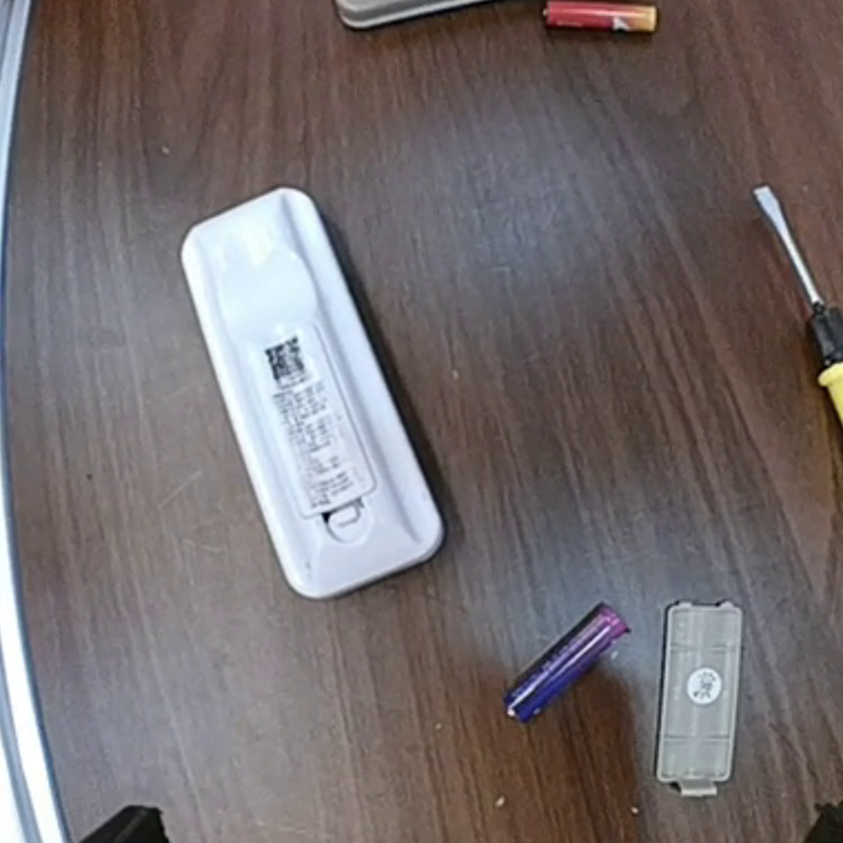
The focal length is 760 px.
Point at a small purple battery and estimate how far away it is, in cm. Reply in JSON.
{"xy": [602, 631], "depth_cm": 21.7}
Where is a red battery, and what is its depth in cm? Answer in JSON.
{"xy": [562, 12], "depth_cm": 25.6}
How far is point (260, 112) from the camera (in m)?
0.261
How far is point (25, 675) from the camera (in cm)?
22.7
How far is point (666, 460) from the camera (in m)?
0.234
